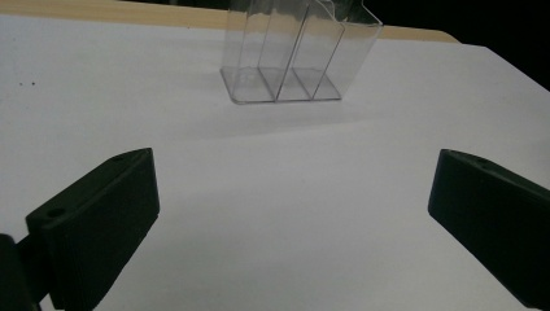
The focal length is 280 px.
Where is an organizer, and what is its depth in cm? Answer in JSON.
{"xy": [300, 42], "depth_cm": 23.8}
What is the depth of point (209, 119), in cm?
23.3
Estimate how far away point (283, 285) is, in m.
0.16
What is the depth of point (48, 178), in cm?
16.7
